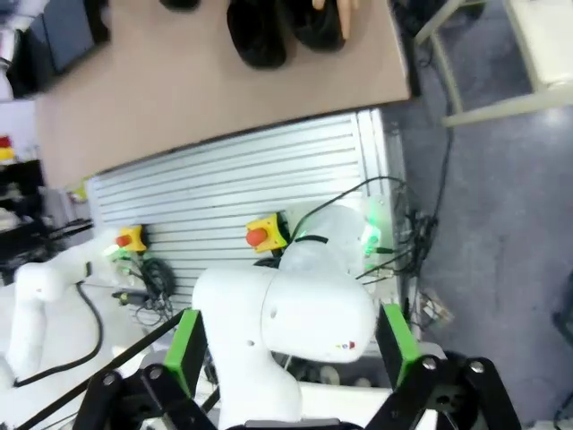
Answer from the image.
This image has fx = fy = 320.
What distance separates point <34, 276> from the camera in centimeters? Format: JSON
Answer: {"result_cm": 72.0}
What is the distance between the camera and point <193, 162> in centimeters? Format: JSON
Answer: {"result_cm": 85.1}
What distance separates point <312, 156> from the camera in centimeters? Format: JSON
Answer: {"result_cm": 71.9}
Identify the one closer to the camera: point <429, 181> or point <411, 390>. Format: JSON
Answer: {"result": "point <411, 390>"}
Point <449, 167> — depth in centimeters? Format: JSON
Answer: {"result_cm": 124.9}
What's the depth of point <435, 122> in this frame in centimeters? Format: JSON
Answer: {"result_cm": 122.5}
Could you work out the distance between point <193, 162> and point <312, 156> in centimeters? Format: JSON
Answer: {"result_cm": 33.6}
